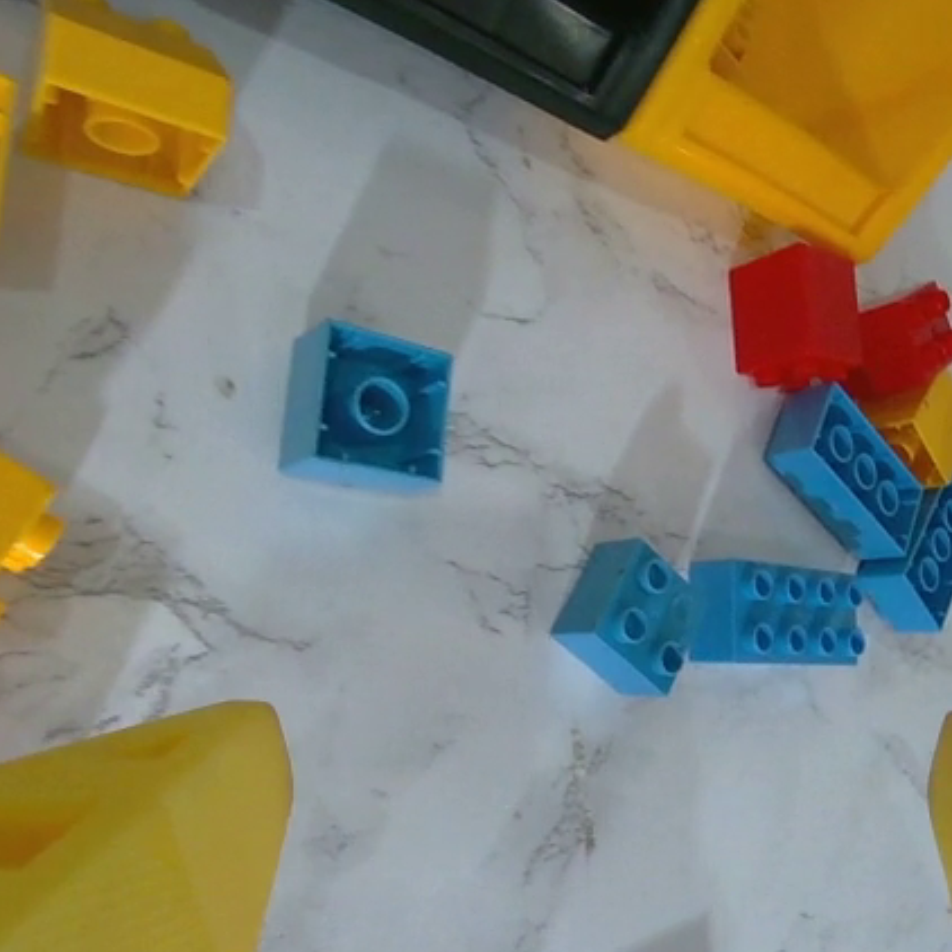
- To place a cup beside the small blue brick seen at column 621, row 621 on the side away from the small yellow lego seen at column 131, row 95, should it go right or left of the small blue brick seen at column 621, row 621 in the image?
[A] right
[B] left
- [A]
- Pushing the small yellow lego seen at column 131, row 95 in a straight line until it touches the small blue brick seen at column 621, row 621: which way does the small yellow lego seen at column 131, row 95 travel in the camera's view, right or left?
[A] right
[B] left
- [A]
